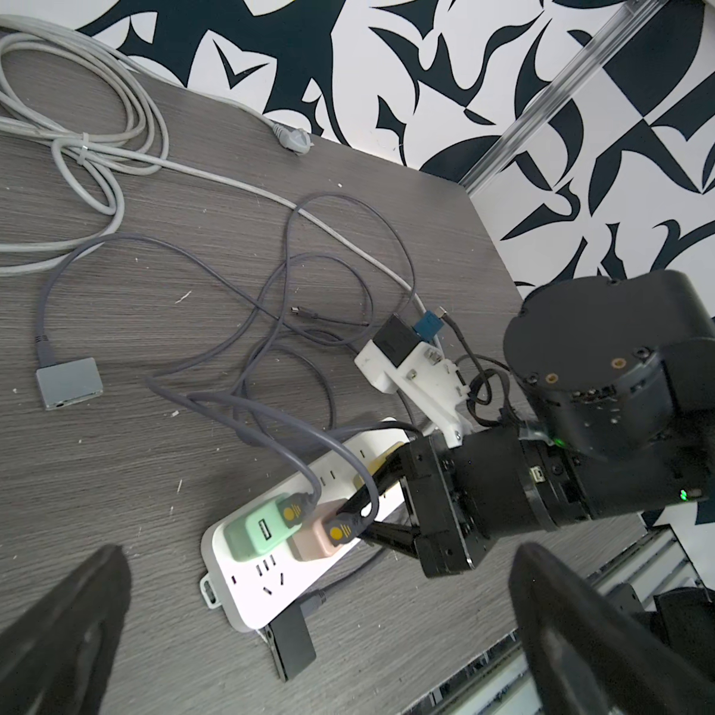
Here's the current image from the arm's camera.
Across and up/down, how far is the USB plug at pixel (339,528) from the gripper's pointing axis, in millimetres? Right 19 mm, then down 145 mm.
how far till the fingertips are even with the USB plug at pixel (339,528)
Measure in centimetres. Approx. 13.2 cm.
